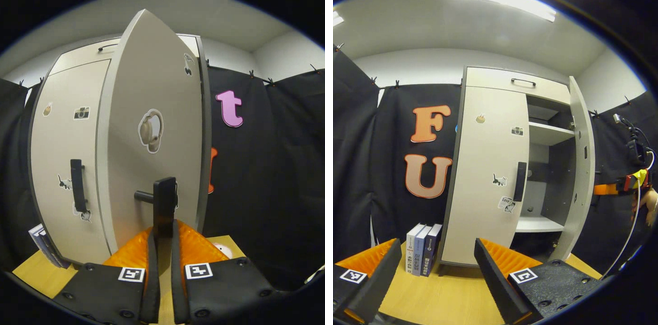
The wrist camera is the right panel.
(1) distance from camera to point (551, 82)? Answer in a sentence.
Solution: The image puts point (551, 82) at a depth of 25.5 in.
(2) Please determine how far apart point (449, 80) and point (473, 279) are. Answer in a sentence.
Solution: The distance of point (449, 80) from point (473, 279) is about 64.2 in.
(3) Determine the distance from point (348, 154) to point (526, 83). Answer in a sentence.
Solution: A straight line from point (348, 154) to point (526, 83) would be 41.4 in long.
